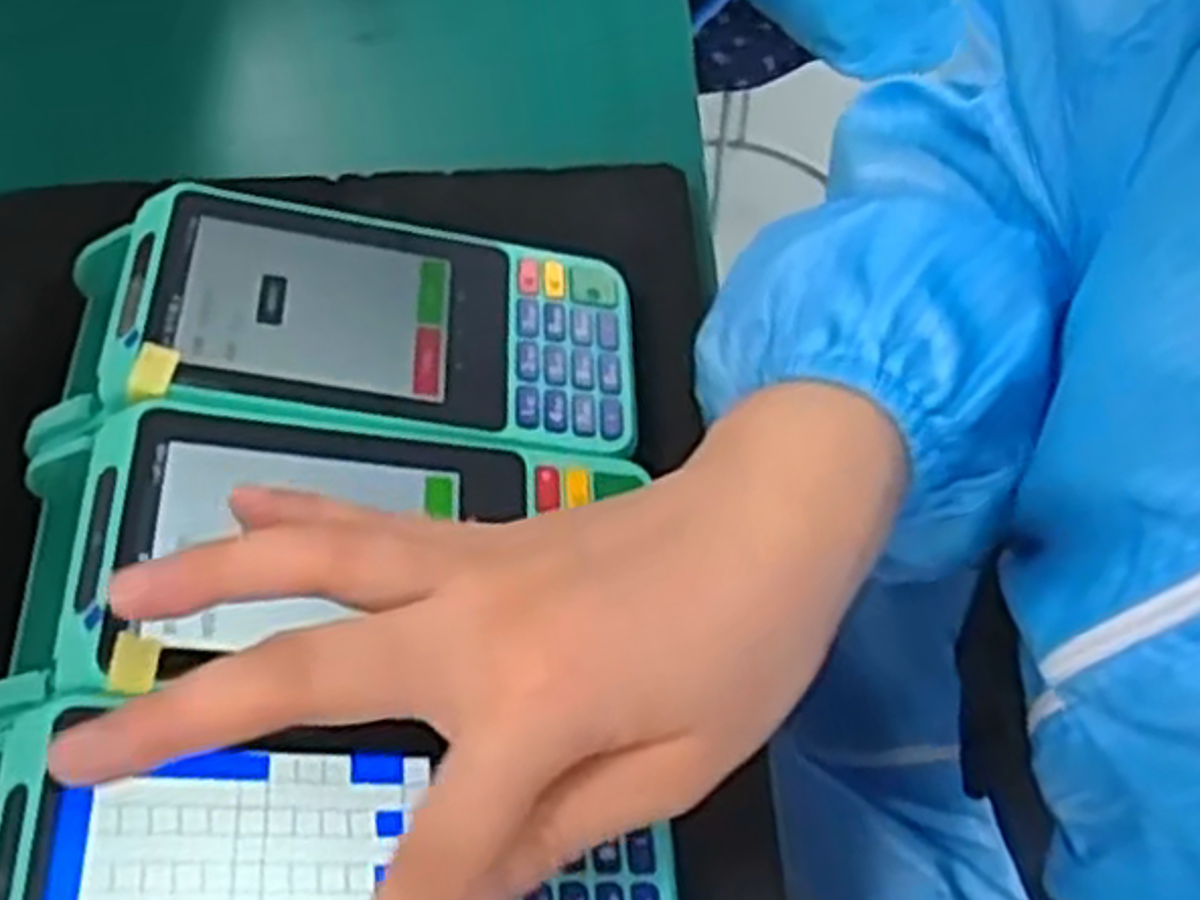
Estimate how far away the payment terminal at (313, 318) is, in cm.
39.2
